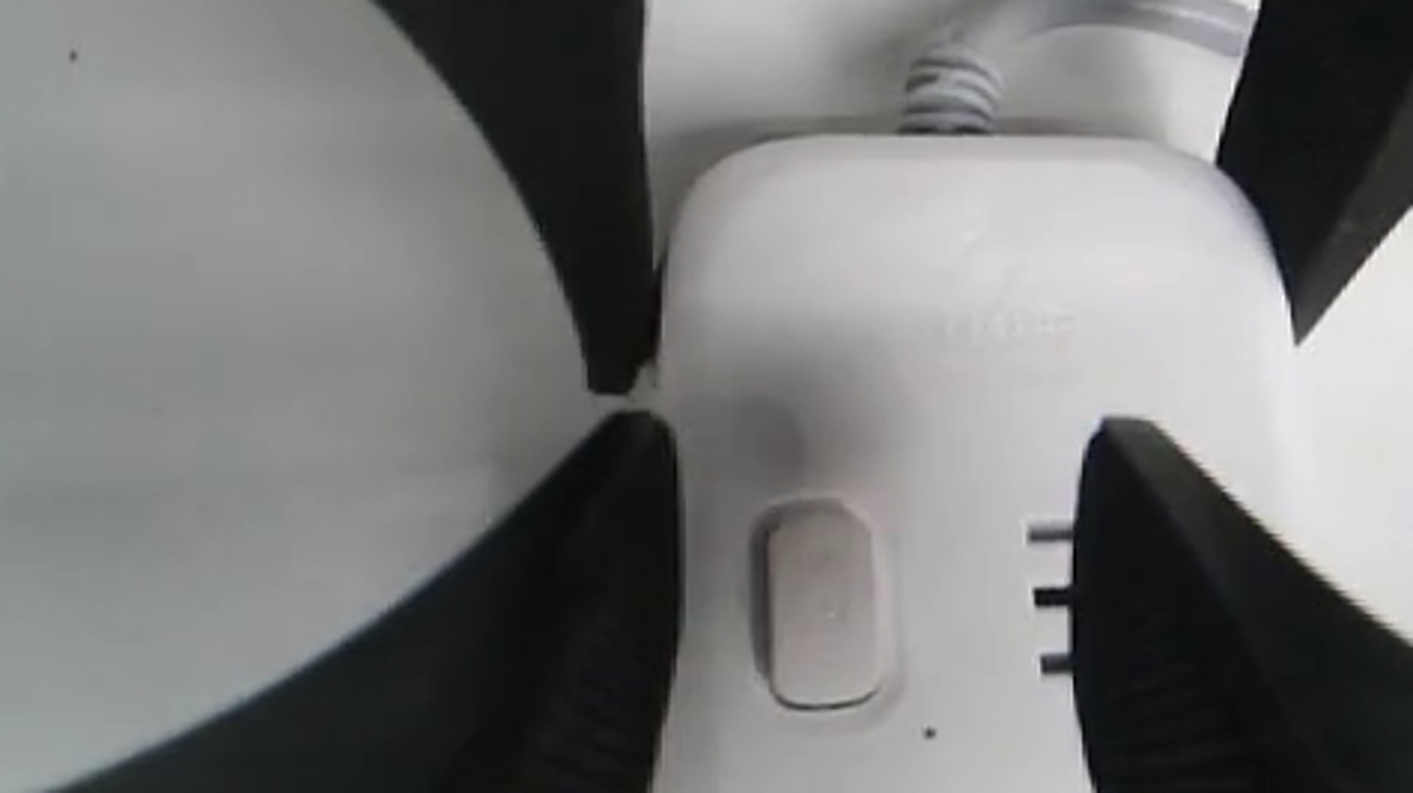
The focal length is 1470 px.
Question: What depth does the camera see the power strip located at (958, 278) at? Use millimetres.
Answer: 157 mm or so.

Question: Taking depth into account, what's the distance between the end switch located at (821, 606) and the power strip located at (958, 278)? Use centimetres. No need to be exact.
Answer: Looks like 4 cm.

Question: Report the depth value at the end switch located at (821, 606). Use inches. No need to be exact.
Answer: It's roughly 6 in from the lens.

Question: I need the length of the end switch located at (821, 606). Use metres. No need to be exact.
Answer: That's around 0.02 m.

